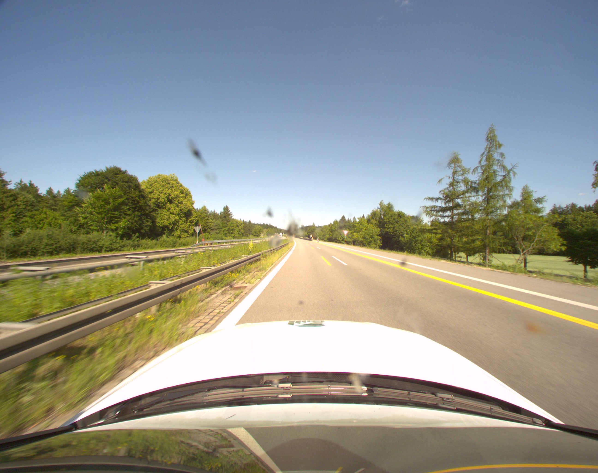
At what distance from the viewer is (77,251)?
17121mm

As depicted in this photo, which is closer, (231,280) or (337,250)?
(231,280)

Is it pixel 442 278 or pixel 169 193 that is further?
pixel 169 193

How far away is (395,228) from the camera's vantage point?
219ft

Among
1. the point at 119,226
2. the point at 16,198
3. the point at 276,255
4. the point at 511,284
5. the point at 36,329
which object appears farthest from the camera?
the point at 16,198

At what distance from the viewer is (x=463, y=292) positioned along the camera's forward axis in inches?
228

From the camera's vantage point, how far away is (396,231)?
2629 inches

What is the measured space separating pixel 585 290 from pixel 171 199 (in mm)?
77059

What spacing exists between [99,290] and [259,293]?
3.33m

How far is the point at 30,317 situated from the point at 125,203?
1068 inches

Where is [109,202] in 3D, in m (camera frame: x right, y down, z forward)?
(-19.40, -3.18, 22.36)

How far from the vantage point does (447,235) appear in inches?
701

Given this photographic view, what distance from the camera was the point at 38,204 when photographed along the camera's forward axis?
4467 centimetres

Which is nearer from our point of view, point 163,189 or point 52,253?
point 52,253

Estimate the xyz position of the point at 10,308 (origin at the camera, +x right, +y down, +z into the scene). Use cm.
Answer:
(-299, 74, 229)

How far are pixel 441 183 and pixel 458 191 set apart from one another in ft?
4.99

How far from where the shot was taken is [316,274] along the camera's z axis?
8.90 m

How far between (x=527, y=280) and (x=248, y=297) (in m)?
8.91

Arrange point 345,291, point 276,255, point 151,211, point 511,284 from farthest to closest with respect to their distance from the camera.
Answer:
point 151,211
point 276,255
point 511,284
point 345,291

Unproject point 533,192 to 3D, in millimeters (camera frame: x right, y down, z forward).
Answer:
(31437, -5792, 30556)

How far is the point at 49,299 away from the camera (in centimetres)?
278

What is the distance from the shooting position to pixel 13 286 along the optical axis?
279 centimetres

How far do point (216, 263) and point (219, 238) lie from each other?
4316 centimetres
